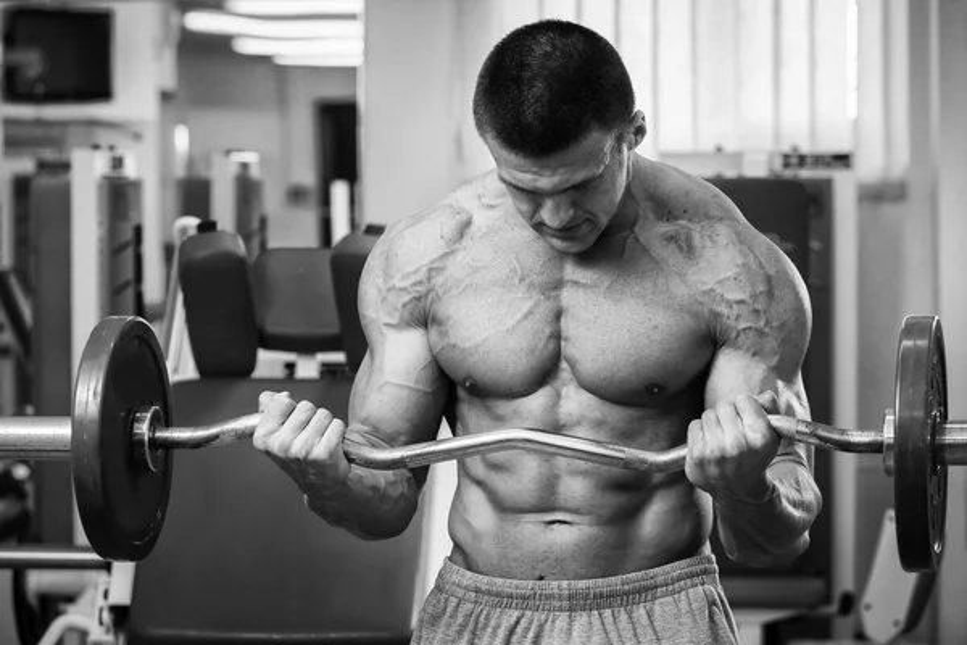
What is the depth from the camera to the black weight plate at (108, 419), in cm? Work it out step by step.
Edge pixels: (121, 315), (120, 560)
Physical size across the view: about 31.1 cm
Apparent size = sqrt((121 - 120)^2 + (560 - 315)^2) = 245 px
Focal length: about 1510 px
Distance from the camera = focal length * physical size / apparent size = 1510 * 31.1 / 245 = 191.7 cm
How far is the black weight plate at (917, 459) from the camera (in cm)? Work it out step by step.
Edge pixels: (920, 315), (920, 572)
Physical size across the view: about 28.8 cm
Apparent size = 572 - 315 = 257 px
Distance from the camera = focal length * physical size / apparent size = 1510 * 28.8 / 257 = 169.2 cm
